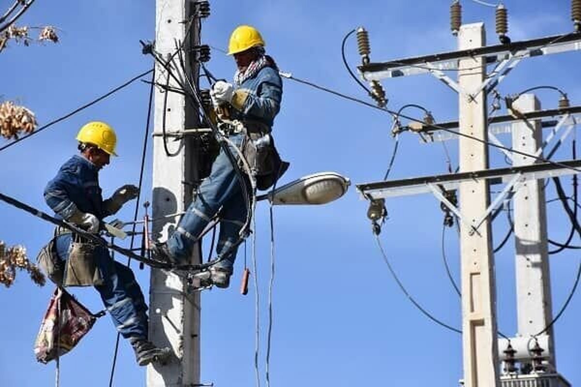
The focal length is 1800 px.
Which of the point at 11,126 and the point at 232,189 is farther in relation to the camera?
the point at 232,189

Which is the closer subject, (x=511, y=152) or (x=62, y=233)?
(x=62, y=233)

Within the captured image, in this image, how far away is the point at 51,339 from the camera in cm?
1272

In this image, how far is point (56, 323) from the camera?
12.8 m

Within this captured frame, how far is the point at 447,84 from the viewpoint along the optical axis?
18.8 metres

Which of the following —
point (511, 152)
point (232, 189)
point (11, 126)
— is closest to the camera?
point (11, 126)

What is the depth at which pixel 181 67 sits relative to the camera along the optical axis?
12797mm

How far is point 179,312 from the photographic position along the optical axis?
12.3 m

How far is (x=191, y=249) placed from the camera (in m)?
12.5

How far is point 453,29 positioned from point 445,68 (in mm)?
454

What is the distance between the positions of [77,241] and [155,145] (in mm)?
879

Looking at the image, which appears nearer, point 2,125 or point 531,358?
point 2,125

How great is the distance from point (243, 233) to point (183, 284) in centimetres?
56

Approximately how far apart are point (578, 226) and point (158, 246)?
32.0 ft

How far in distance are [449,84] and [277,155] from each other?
6084 millimetres

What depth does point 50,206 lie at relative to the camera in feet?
41.6

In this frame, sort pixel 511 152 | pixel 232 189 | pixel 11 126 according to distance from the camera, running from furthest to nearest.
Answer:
pixel 511 152 > pixel 232 189 > pixel 11 126

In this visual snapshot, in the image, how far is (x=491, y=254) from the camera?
1788cm

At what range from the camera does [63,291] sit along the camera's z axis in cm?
1291

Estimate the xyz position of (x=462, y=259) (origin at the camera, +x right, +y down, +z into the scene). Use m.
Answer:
(1.72, 0.66, 17.97)

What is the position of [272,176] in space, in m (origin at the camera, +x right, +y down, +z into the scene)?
(-0.13, -0.12, 12.97)

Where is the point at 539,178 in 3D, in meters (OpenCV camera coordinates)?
(2.54, -0.15, 18.41)

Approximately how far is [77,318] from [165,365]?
0.91 metres
